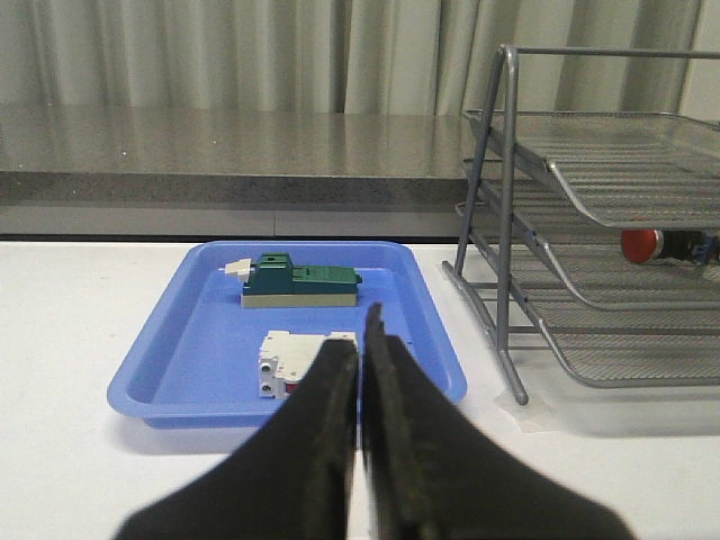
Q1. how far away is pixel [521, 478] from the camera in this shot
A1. 6.7 centimeters

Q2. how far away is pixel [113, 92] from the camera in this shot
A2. 128.8 centimeters

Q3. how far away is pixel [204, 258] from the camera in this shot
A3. 64.5 centimeters

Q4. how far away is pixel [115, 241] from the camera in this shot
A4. 74.7 centimeters

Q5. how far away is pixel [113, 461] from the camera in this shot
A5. 37.3 centimeters

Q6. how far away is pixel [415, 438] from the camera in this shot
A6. 7.6 centimeters

